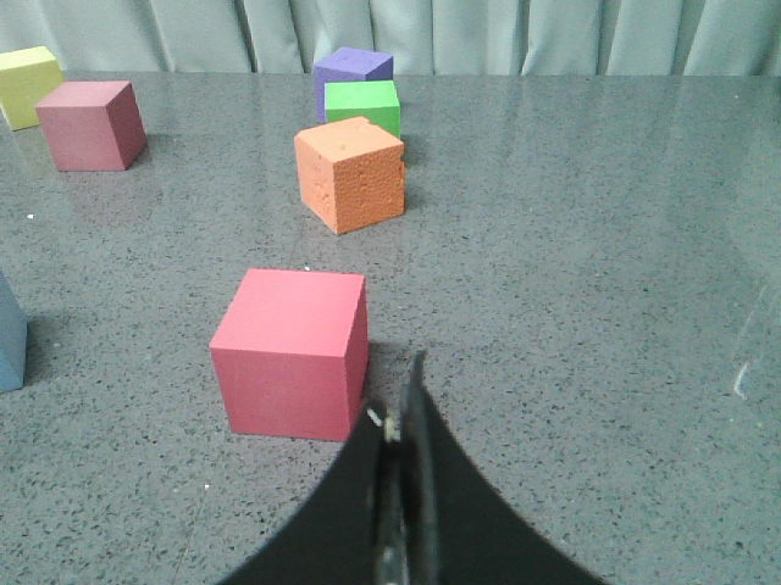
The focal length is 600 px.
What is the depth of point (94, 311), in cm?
38.3
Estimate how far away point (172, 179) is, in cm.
52.3
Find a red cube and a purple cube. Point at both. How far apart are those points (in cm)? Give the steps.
Red cube: pixel (288, 346), depth ~ 26.7 cm
Purple cube: pixel (348, 63), depth ~ 58.0 cm
Gap across the image ~ 23.7 cm
Depth gap = 58.0 - 26.7 = 31.3 cm
Total distance = sqrt(gap across the image**2 + depth gap**2) = sqrt(23.7**2 + 31.3**2) = 39.3 cm
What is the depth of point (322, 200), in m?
0.45
